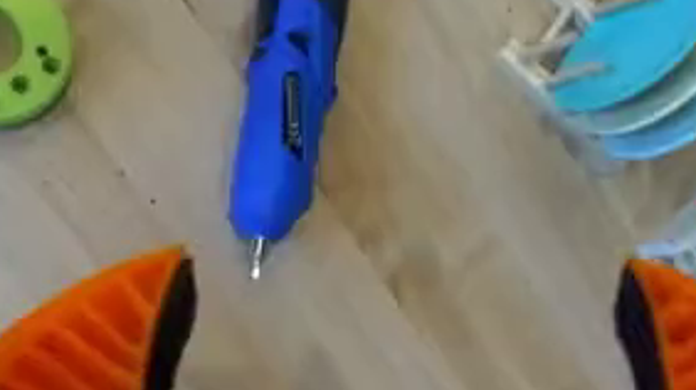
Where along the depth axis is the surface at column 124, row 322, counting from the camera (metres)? 0.18 m
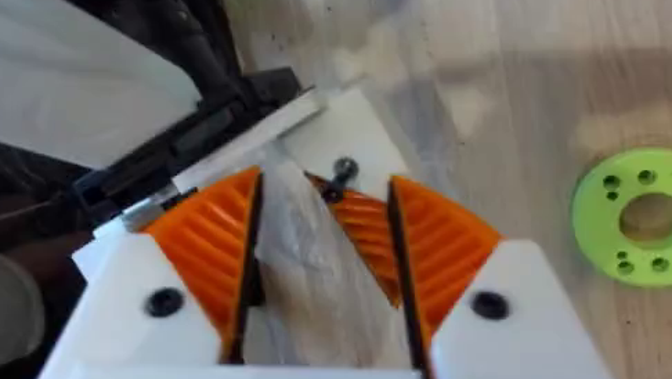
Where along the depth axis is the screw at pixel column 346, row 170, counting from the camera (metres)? 0.20 m
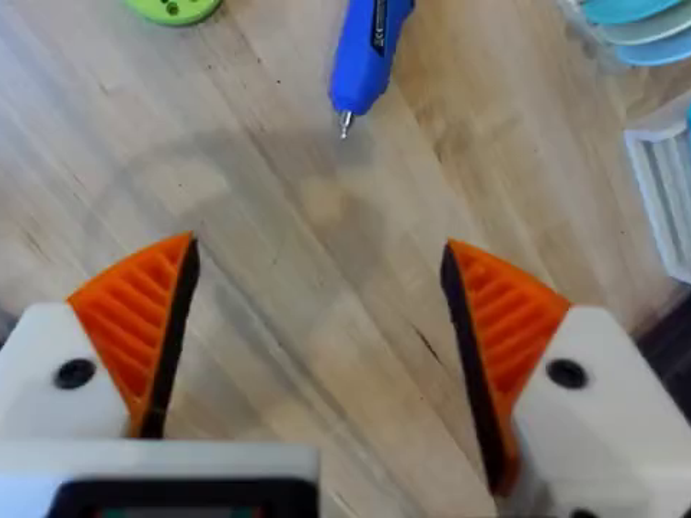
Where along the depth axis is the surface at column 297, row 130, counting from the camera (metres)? 0.46 m
